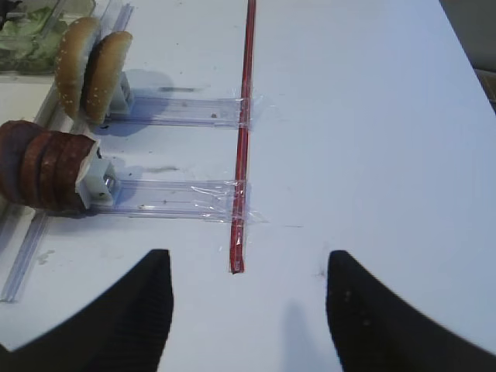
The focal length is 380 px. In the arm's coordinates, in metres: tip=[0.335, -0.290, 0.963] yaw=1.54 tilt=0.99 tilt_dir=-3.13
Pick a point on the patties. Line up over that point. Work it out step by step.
Patties: at (43, 173)
Where the gripper would land: (260, 367)
Error right in the picture ~ -0.159 m
Error up in the picture ~ 0.121 m
Picture right, in the arm's axes = (cos(yaw), sin(yaw)) = (cos(1.54), sin(1.54)) = (0.031, 1.000)
Picture up, in the arm's axes = (-sin(yaw), cos(yaw)) = (-1.000, 0.031)
Move = error right * picture right + error up * picture up = -0.159 * (0.031, 1.000) + 0.121 * (-1.000, 0.031) = (-0.126, -0.155) m
Target = tip + move = (0.335, -0.290) + (-0.126, -0.155) = (0.209, -0.445) m
Length of the move = sqrt((-0.126)**2 + (-0.155)**2) = 0.200 m
Lined up already (within 0.02 m)? 0.200 >= 0.02, so no
